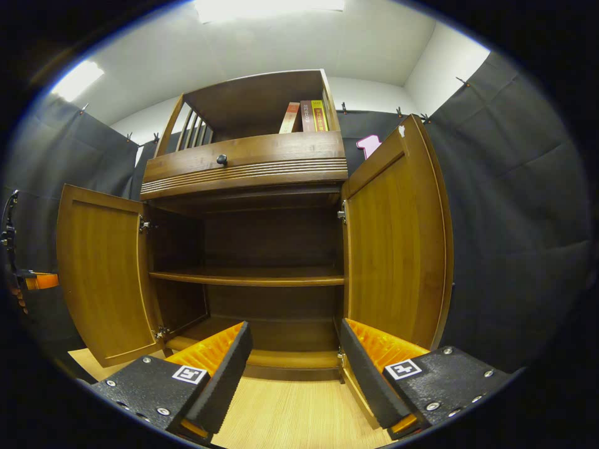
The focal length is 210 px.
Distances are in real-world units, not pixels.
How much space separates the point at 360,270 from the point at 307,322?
598mm

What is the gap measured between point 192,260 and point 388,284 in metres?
0.728

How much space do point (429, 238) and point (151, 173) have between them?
2.107 ft

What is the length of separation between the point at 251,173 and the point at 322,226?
1.446ft

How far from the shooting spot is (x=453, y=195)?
79.2cm

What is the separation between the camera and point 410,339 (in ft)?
0.475

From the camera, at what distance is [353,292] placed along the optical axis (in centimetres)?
36.9

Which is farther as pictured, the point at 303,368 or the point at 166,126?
the point at 166,126

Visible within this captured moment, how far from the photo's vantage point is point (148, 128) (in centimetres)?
152.6

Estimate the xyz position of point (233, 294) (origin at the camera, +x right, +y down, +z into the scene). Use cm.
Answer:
(-29.5, 35.8, 80.9)

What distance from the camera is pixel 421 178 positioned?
0.501 feet

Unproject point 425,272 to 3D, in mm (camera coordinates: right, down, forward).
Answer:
(113, 48, 148)

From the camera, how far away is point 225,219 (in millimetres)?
825

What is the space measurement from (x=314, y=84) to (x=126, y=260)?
3.183ft

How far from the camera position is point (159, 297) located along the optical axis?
1.567 ft

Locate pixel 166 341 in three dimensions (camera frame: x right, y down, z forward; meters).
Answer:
(-0.427, 0.432, 0.432)

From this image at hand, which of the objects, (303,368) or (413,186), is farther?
(303,368)

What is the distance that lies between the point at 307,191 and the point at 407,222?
286mm

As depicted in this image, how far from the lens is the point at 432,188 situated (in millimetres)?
138

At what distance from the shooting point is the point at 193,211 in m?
0.675

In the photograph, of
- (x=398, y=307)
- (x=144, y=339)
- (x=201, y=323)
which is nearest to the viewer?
(x=398, y=307)

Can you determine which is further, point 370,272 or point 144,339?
point 144,339

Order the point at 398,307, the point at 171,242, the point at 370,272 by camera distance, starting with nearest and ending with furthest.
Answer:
the point at 398,307, the point at 370,272, the point at 171,242
